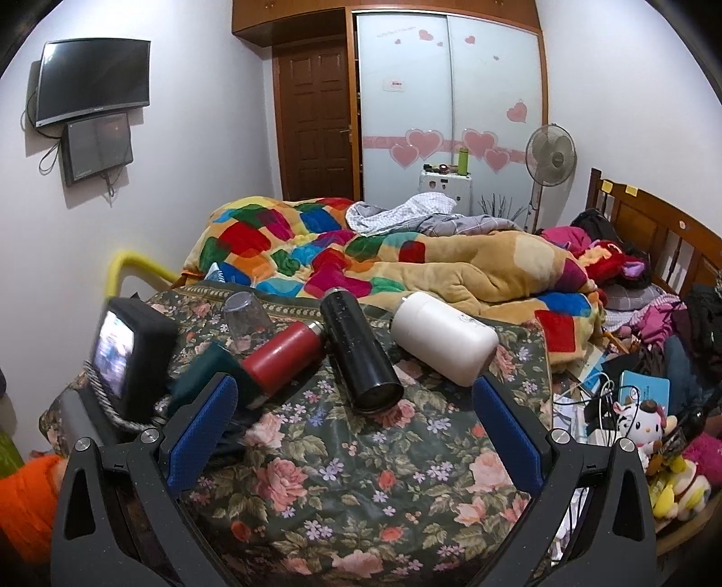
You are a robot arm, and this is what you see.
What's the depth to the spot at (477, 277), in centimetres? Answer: About 66.0 cm.
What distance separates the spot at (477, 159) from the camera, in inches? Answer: About 71.1 in.
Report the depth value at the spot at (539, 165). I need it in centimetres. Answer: About 129.4 cm.
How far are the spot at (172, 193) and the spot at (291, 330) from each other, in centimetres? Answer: About 161.2 cm.
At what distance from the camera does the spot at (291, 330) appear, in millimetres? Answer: About 367 mm.
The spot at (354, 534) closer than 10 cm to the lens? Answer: No.
